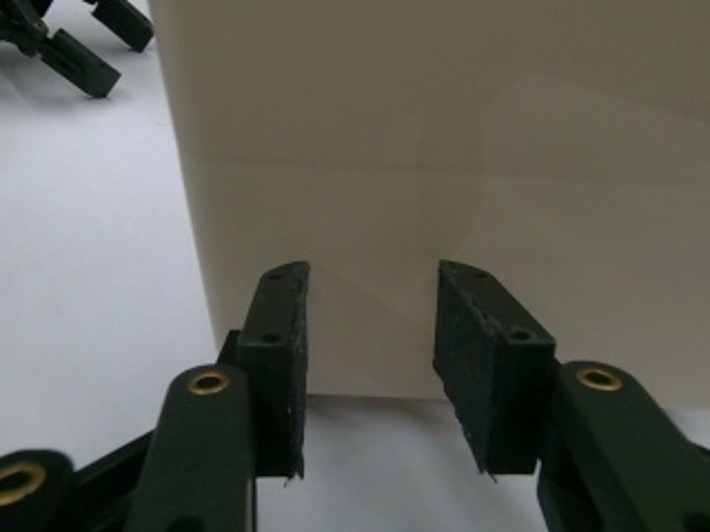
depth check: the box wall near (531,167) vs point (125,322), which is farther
point (125,322)

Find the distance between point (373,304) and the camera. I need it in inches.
4.8 in

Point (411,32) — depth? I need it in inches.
3.0 in

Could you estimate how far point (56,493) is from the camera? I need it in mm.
52 mm

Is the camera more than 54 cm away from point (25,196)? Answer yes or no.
no

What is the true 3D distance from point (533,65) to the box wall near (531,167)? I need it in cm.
1.9 cm

